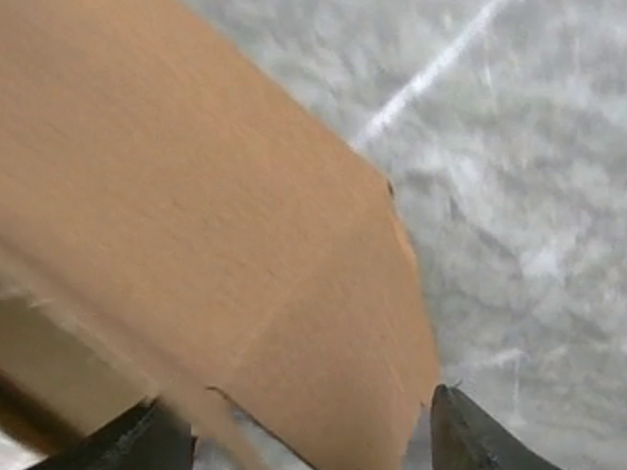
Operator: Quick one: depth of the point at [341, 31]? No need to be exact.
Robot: It's 10 in away.
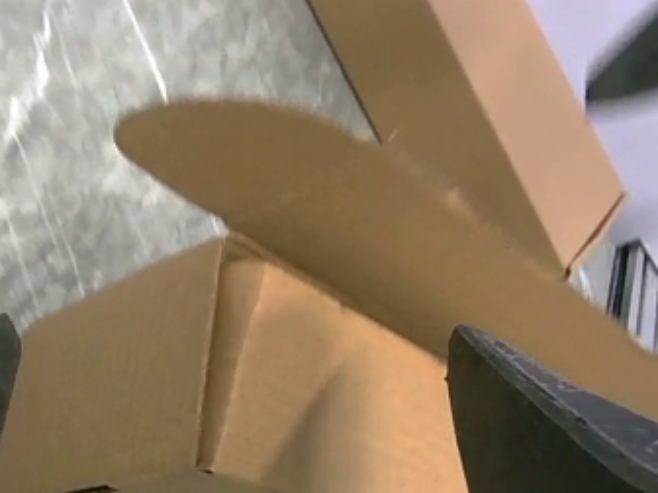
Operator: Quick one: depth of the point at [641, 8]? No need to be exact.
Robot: It's 26 in away.
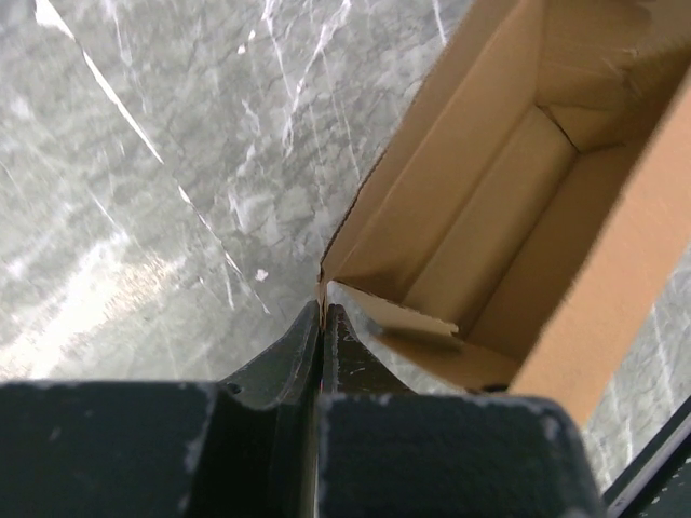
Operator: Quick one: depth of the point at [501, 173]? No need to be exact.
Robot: It's 10 in away.
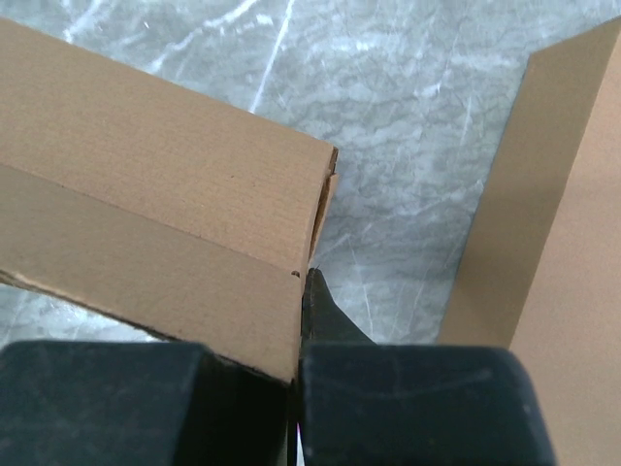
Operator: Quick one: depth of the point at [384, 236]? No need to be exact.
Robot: It's 9 in away.
